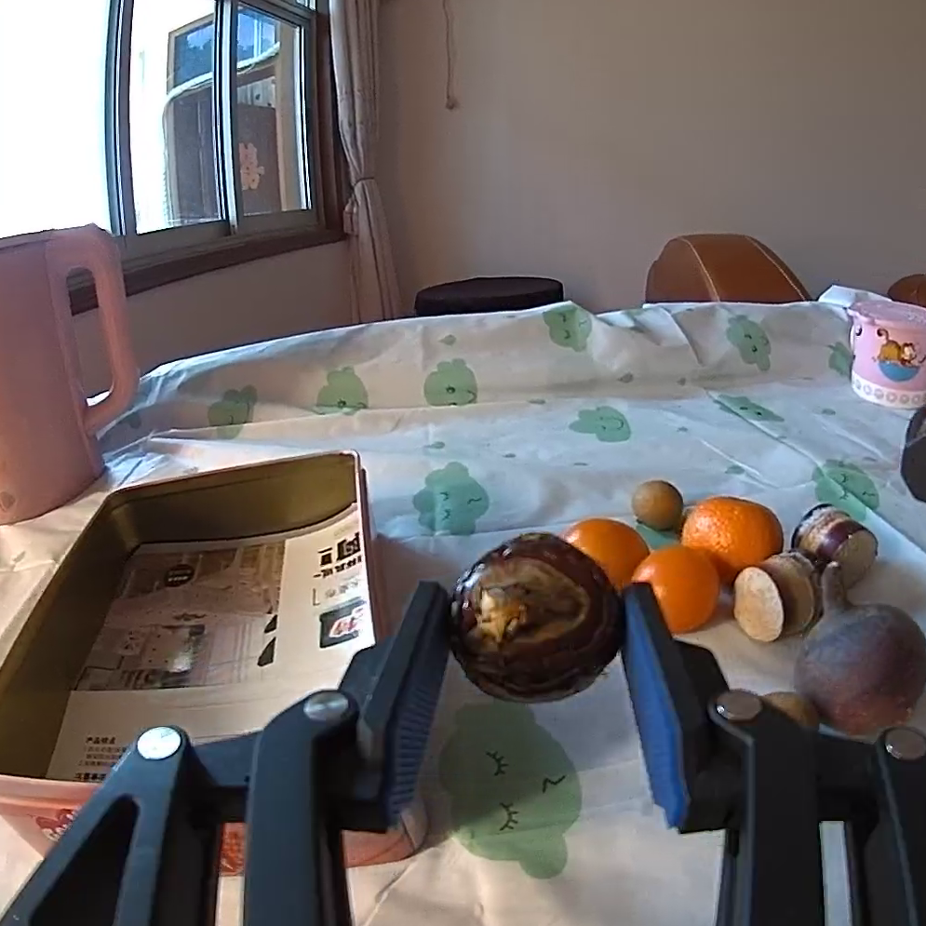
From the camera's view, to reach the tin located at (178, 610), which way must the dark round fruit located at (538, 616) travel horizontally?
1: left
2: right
1: left
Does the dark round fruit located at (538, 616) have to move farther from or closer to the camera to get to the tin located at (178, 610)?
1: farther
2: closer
1: farther
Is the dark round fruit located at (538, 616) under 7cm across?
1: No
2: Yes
2: Yes
